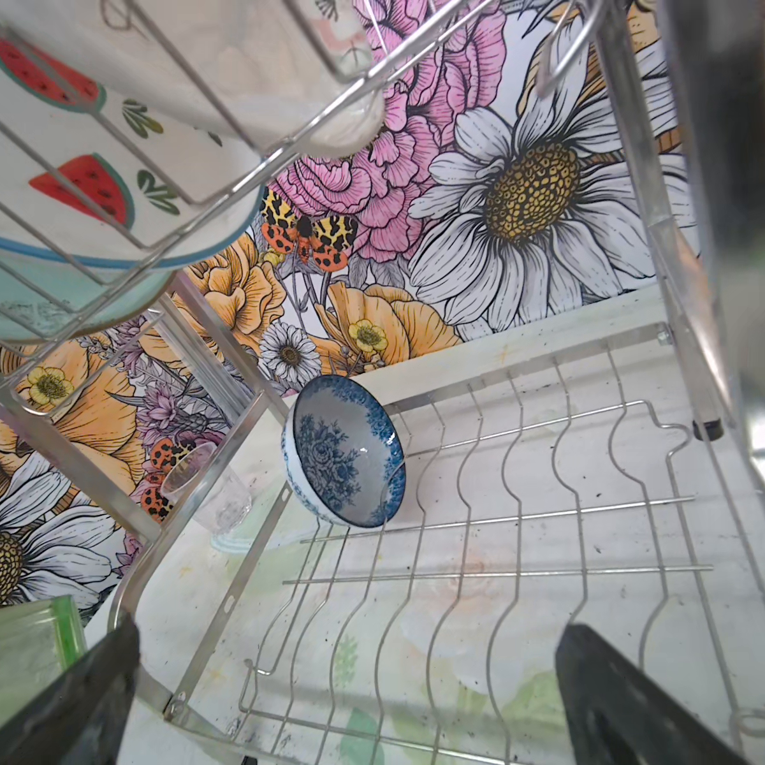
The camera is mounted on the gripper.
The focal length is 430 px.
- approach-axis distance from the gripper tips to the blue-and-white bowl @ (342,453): 26.3 cm
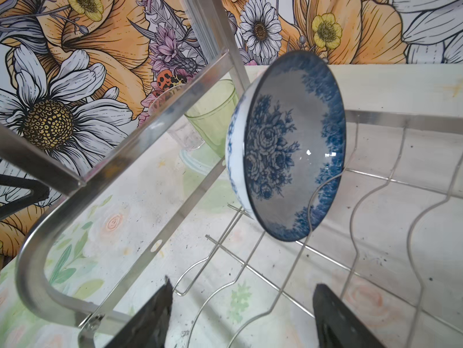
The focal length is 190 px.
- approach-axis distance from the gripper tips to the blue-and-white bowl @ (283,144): 11.8 cm
